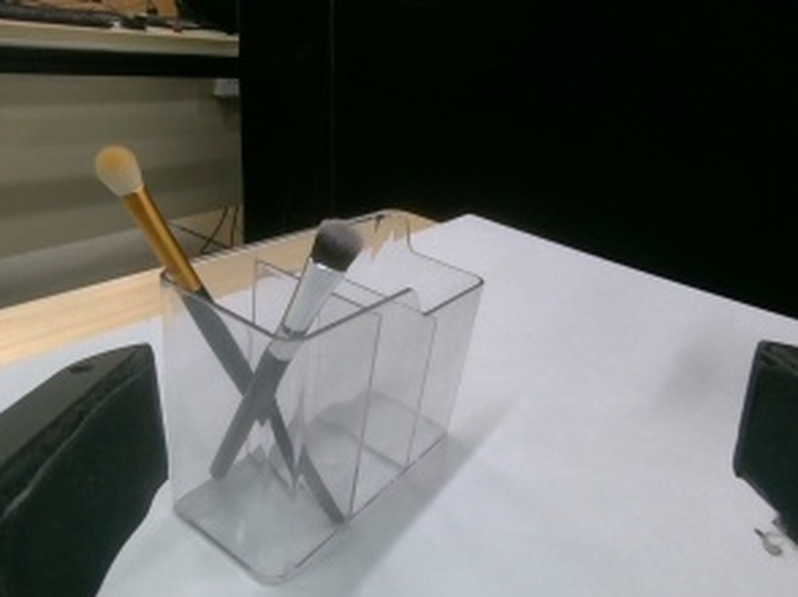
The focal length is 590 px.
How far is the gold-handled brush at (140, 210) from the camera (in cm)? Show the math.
Actual size ≈ 4.4 cm
Edge pixels: (106, 147), (179, 282)
Size in the image = sqrt((179 - 106)^2 + (282 - 147)^2) = 153 px
Depth = focal length * actual size / size in the image = 590 * 4.4 / 153 = 17.0 cm
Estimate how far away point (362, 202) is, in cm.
152.6
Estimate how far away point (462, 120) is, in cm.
127.6
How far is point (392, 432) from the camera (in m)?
0.239
